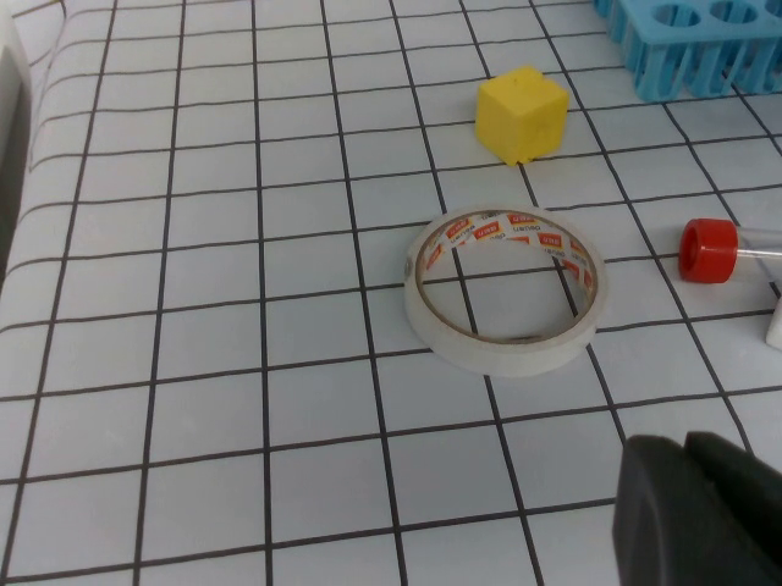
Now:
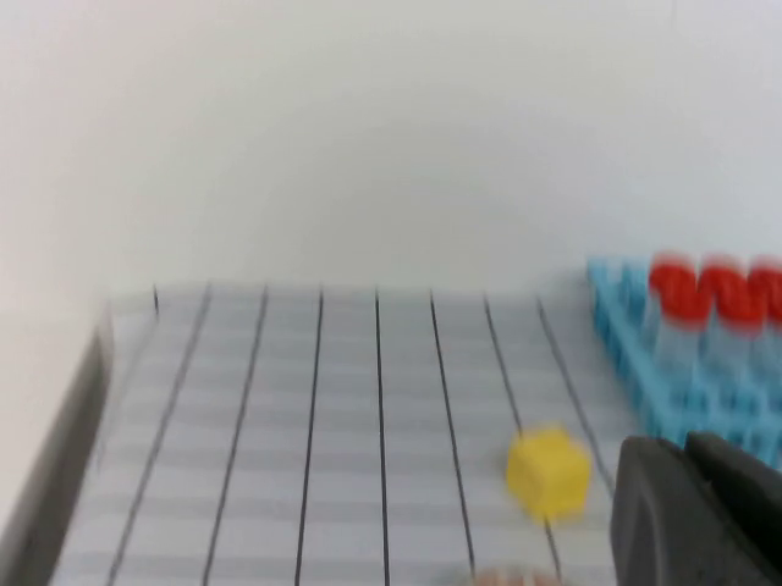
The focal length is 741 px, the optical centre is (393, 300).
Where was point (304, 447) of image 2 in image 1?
[251, 120]
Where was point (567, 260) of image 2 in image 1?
out of view
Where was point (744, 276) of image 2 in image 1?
out of view
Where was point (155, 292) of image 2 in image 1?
out of view
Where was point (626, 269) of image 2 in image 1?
out of view
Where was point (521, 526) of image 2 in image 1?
[493, 173]
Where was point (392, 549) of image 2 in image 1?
[359, 211]
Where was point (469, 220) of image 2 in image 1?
out of view
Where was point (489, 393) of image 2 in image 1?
[452, 40]
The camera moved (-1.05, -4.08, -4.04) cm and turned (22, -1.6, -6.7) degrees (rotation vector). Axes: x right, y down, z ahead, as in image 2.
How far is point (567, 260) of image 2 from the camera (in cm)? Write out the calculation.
Match in image 1: out of view, so can't triangulate
Estimated depth ~ 68.3 cm
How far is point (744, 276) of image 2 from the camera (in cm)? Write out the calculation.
Match in image 1: out of view, so can't triangulate
Estimated depth ~ 51.7 cm
